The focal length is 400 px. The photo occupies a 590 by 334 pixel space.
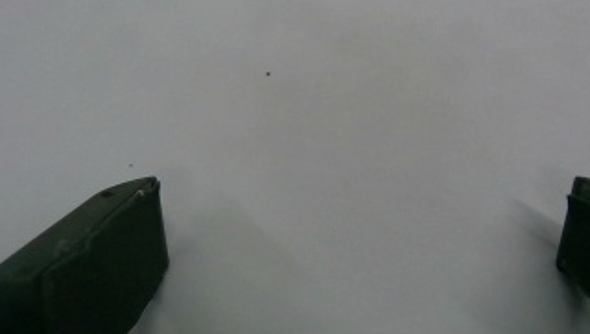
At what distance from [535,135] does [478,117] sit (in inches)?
0.64

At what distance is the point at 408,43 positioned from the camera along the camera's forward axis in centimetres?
12.4

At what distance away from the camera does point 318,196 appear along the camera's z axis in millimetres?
104

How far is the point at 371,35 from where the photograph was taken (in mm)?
126

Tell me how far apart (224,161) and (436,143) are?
0.058m

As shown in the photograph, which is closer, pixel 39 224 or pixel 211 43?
pixel 39 224

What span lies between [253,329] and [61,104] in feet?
0.285

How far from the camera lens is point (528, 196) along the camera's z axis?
0.100 m

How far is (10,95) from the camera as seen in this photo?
0.126 meters

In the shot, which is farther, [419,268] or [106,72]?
[106,72]

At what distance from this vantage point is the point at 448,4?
5.09 inches

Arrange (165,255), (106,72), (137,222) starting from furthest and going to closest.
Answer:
(106,72) → (165,255) → (137,222)

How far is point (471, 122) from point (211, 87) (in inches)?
3.01

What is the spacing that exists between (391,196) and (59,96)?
0.101 m

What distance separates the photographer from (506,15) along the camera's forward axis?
0.126 m

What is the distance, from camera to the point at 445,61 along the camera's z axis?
0.392 feet

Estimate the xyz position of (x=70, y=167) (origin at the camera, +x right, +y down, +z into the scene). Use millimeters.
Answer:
(-61, 0, 114)

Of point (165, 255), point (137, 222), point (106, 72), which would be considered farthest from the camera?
point (106, 72)

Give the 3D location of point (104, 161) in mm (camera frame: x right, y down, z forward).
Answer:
(-52, -2, 114)

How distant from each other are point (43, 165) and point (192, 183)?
0.139ft

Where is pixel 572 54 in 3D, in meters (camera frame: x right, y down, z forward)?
(0.086, -0.035, 0.118)

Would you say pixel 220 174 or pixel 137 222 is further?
pixel 220 174

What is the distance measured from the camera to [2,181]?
113 millimetres
